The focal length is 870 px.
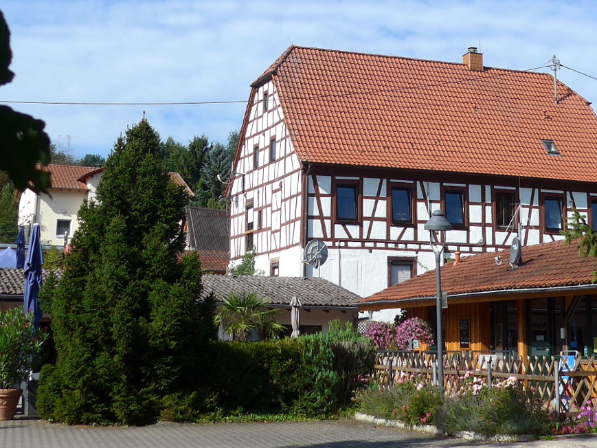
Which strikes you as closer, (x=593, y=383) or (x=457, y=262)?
(x=593, y=383)

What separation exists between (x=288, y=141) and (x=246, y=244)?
236 inches

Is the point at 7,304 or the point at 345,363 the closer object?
the point at 345,363

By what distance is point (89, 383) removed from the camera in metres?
14.5

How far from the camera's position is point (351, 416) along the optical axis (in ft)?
54.5

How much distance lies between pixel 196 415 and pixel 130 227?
3521 mm

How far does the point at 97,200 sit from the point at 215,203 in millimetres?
54608

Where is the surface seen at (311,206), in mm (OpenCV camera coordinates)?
(479, -643, 32095)

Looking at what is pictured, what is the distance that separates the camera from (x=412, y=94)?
37.3m

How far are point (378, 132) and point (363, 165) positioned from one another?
2.80 m

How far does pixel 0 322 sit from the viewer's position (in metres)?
15.6

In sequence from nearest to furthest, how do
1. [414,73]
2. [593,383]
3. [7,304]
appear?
[593,383], [7,304], [414,73]

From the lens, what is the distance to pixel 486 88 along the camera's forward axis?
128ft

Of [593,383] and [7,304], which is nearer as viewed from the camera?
[593,383]

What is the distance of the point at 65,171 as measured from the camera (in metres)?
70.9

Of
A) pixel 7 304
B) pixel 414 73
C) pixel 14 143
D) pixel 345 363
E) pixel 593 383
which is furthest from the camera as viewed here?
pixel 414 73

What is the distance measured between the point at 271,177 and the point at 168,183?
19507mm

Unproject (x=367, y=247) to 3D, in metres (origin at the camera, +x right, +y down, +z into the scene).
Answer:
(2.58, 0.88, 32.57)

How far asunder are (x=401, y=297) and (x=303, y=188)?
987cm

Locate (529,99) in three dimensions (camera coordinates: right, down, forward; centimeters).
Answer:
(1031, -557, 3908)

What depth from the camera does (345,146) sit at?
33.3 m

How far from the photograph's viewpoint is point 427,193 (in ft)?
111

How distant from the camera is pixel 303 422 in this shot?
16.2 m
